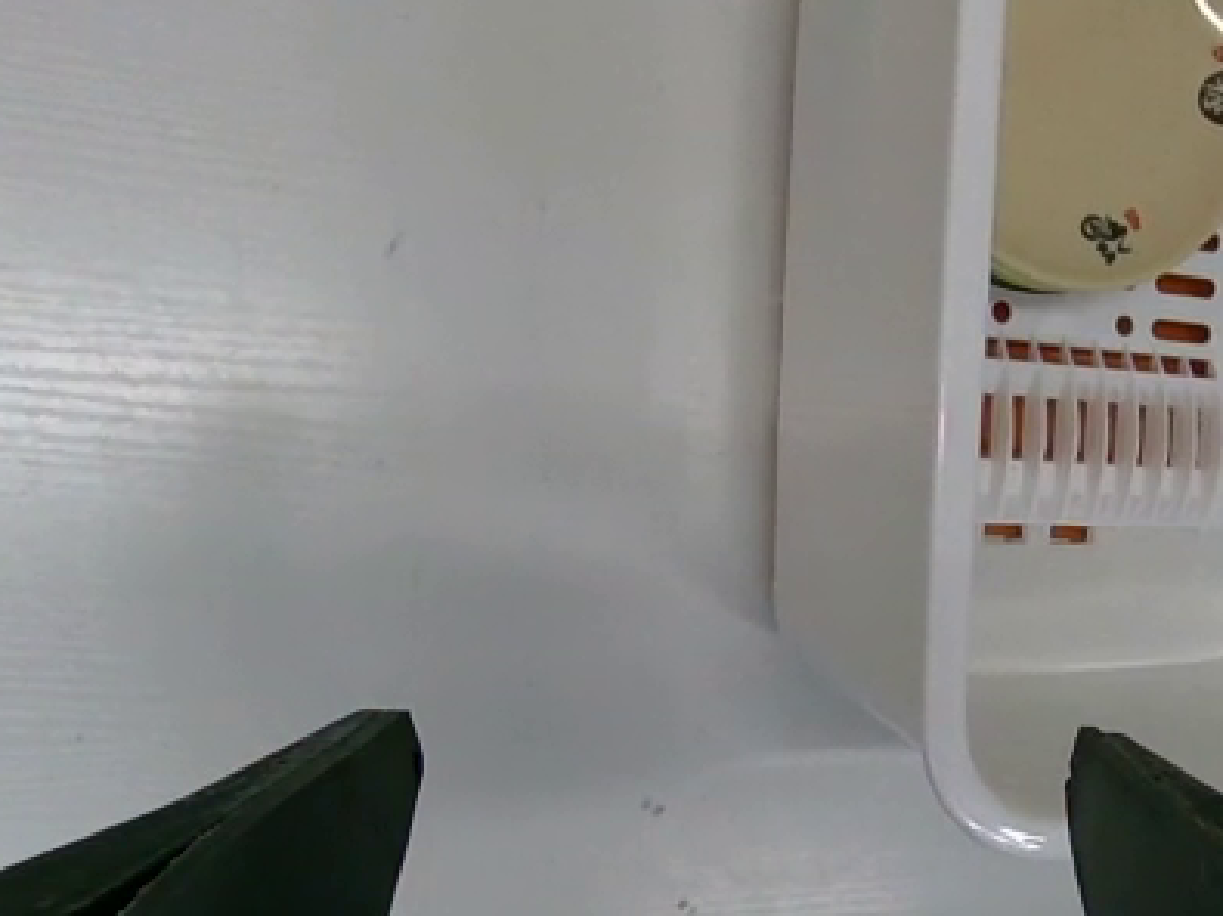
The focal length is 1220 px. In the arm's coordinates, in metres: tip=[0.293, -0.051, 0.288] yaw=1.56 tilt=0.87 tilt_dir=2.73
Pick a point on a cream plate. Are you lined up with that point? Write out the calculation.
Cream plate: pixel (1137, 44)
Going straight down, the gripper lands at: (416, 582)
Offset right in the image ≈ 0.236 m
Offset up in the image ≈ 0.185 m
Image right, in the arm's axes = (cos(yaw), sin(yaw)) = (cos(1.56), sin(1.56)) = (0.011, 1.000)
Image up, in the arm's axes = (-sin(yaw), cos(yaw)) = (-1.000, 0.011)
Move = offset right × image right + offset up × image up = 0.236 × (0.011, 1.000) + 0.185 × (-1.000, 0.011) = (-0.182, 0.238) m
New position = tip + move = (0.293, -0.051) + (-0.182, 0.238) = (0.111, 0.187) m
Distance to move = √((-0.182)² + 0.238²) = 0.300 m
Lined up (within 0.02 m)? 0.300 ≥ 0.02, so no
